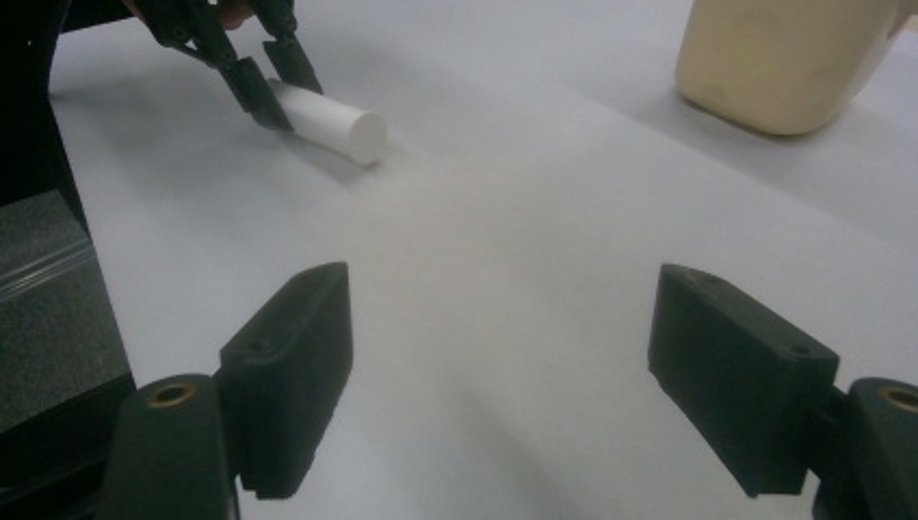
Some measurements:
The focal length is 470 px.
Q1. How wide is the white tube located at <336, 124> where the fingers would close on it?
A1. My estimate is 0.024 metres.

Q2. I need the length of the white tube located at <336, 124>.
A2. Looks like 0.058 metres.

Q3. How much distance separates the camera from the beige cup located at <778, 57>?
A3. It's about 0.223 metres away.

